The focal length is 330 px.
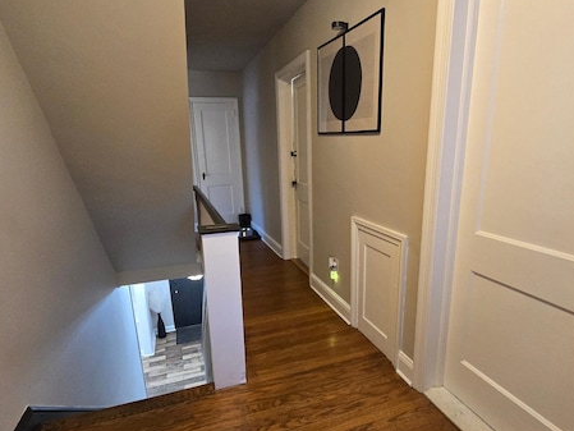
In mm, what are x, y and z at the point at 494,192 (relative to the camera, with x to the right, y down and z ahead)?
(874, -93, 1367)

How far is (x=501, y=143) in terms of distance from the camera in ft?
4.33

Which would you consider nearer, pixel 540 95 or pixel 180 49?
pixel 540 95

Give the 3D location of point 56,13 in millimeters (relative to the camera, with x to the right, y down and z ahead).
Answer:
(-1132, -990, 1710)

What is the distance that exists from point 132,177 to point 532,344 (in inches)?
106

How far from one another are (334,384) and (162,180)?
6.66 feet

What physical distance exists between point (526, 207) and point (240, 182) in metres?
4.65

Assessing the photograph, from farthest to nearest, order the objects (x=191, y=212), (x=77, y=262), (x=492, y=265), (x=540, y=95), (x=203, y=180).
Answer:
1. (x=203, y=180)
2. (x=191, y=212)
3. (x=77, y=262)
4. (x=492, y=265)
5. (x=540, y=95)

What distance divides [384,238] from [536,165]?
890 mm

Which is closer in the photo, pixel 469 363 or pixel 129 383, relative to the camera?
pixel 469 363

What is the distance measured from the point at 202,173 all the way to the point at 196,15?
2.64 meters

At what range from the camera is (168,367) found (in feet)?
17.2

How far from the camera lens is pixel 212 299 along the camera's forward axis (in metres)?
1.75

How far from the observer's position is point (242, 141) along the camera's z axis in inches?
211

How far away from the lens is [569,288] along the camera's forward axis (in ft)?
3.59

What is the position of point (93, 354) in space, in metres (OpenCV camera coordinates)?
(-1.51, 1.10, 2.58)

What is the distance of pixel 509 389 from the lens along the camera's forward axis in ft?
4.43

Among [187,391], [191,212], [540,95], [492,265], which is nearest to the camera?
[540,95]

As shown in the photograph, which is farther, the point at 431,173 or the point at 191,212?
the point at 191,212

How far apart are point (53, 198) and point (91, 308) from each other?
1005 mm

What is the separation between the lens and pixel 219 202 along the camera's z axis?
5450 millimetres

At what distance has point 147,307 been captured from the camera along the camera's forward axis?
570 centimetres

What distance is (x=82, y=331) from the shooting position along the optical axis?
7.81ft
